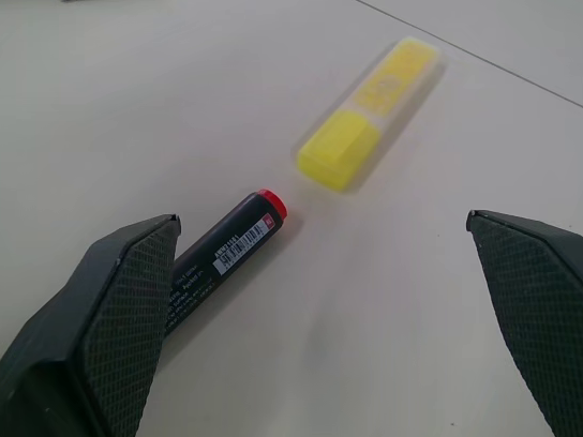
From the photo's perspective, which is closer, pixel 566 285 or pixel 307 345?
pixel 566 285

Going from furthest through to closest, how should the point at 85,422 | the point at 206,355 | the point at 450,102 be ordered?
the point at 450,102
the point at 206,355
the point at 85,422

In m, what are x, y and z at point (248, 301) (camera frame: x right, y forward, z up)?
(-0.017, 0.169, -0.033)

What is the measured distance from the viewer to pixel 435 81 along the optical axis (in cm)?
25.0

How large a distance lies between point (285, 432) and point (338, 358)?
0.103 ft

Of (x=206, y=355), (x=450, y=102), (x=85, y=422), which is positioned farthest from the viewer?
(x=450, y=102)

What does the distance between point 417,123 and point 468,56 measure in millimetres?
79

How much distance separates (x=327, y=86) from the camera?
0.793ft

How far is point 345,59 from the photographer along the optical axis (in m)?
0.26

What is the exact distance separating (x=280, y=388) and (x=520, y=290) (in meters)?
0.10

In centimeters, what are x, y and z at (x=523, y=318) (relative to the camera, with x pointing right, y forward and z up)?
(4.4, 8.1, -1.9)

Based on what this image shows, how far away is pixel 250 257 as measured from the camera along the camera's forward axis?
18.0 centimetres

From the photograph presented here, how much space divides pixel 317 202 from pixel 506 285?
11.7 centimetres

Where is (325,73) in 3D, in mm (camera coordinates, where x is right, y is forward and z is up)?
(20, 248, 86)

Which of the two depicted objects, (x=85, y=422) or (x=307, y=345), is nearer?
(x=85, y=422)

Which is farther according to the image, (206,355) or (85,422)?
(206,355)

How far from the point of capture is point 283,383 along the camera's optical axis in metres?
0.15

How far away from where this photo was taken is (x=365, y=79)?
24.6cm

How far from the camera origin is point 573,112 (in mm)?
244

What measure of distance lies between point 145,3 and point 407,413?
27.8cm

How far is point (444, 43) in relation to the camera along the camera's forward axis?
274 mm

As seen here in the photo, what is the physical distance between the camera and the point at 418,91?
24.5cm
